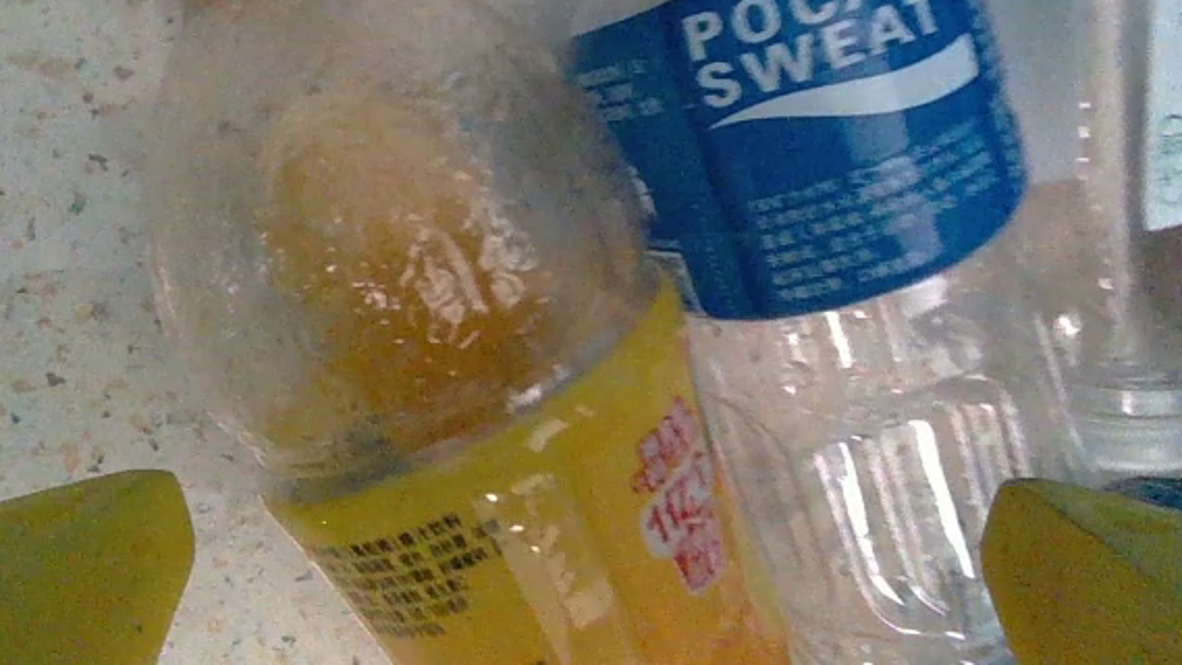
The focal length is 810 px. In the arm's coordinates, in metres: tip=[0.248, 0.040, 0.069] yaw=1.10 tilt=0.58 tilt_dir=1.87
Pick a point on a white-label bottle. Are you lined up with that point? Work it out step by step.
White-label bottle: at (1176, 34)
Where the gripper would land: (581, 513)
Error right in the picture ≈ 0.117 m
Error up in the picture ≈ 0.063 m
Picture right, in the arm's axes = (cos(yaw), sin(yaw)) = (cos(1.10), sin(1.10)) = (0.454, 0.891)
Picture up, in the arm's axes = (-sin(yaw), cos(yaw)) = (-0.891, 0.454)
Move = error right × picture right + error up × picture up = 0.117 × (0.454, 0.891) + 0.063 × (-0.891, 0.454) = (-0.003, 0.133) m
Goal = tip + move = (0.248, 0.040) + (-0.003, 0.133) = (0.245, 0.173) m
Length of the move = √((-0.003)² + 0.133²) = 0.133 m
Lined up (within 0.02 m)? 0.133 ≥ 0.02, so no
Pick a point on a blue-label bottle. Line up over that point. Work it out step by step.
Blue-label bottle: at (821, 138)
Where the gripper would land: (581, 513)
Error right in the picture ≈ 0.034 m
Error up in the picture ≈ 0.044 m
Picture right, in the arm's axes = (cos(yaw), sin(yaw)) = (cos(1.10), sin(1.10)) = (0.454, 0.891)
Picture up, in the arm's axes = (-sin(yaw), cos(yaw)) = (-0.891, 0.454)
Move = error right × picture right + error up × picture up = 0.034 × (0.454, 0.891) + 0.044 × (-0.891, 0.454) = (-0.024, 0.050) m
Goal = tip + move = (0.248, 0.040) + (-0.024, 0.050) = (0.224, 0.090) m
Length of the move = √((-0.024)² + 0.050²) = 0.055 m
Already lined up (within 0.02 m)? 0.055 ≥ 0.02, so no
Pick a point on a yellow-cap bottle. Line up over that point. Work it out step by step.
Yellow-cap bottle: at (428, 343)
Where the gripper would land: (581, 513)
Error right in the picture ≈ -0.016 m
Error up in the picture ≈ 0.021 m
Picture right, in the arm's axes = (cos(yaw), sin(yaw)) = (cos(1.10), sin(1.10)) = (0.454, 0.891)
Picture up, in the arm's axes = (-sin(yaw), cos(yaw)) = (-0.891, 0.454)
Move = error right × picture right + error up × picture up = -0.016 × (0.454, 0.891) + 0.021 × (-0.891, 0.454) = (-0.026, -0.005) m
Goal = tip + move = (0.248, 0.040) + (-0.026, -0.005) = (0.222, 0.035) m
Length of the move = √((-0.026)² + (-0.005)²) = 0.026 m
Already lined up (within 0.02 m)? 0.026 ≥ 0.02, so no
